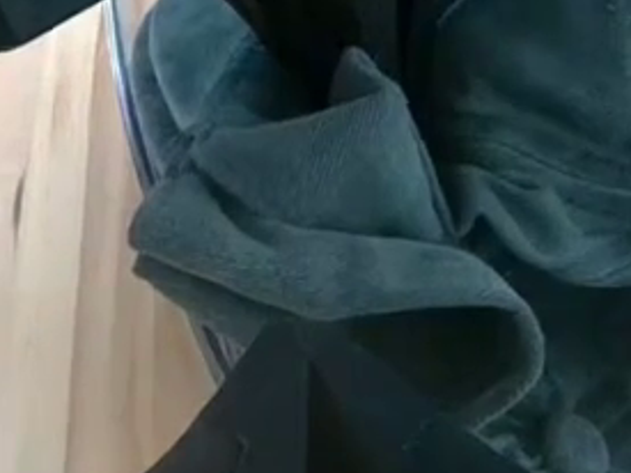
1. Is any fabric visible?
Yes, there is fabric.
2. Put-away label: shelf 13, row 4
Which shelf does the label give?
The label gives shelf 13.
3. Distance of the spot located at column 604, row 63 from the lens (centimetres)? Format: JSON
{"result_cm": 15.9}
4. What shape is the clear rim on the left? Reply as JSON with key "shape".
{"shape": "curved"}
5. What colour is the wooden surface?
Light tan
